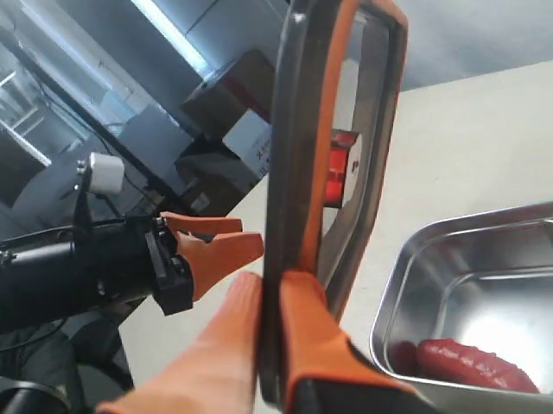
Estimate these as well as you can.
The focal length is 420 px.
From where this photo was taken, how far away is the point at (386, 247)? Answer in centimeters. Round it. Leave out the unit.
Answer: 50
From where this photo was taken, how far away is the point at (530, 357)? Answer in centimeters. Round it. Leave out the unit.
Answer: 30
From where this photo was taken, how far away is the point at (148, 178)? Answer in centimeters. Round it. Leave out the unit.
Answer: 153
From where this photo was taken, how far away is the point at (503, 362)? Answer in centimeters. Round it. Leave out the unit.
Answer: 29
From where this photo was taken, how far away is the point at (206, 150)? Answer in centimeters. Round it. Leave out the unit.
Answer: 192
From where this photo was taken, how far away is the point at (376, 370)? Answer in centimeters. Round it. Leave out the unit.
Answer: 7
